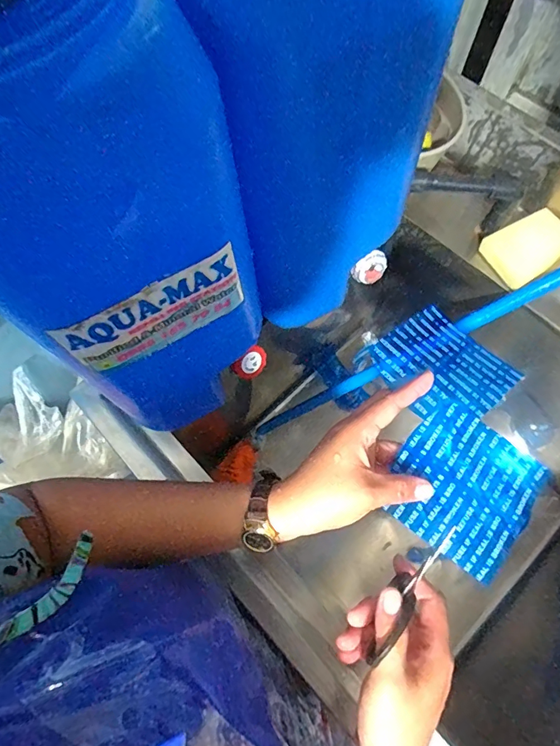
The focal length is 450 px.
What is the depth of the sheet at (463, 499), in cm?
33.1
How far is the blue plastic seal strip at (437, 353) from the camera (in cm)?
36.9
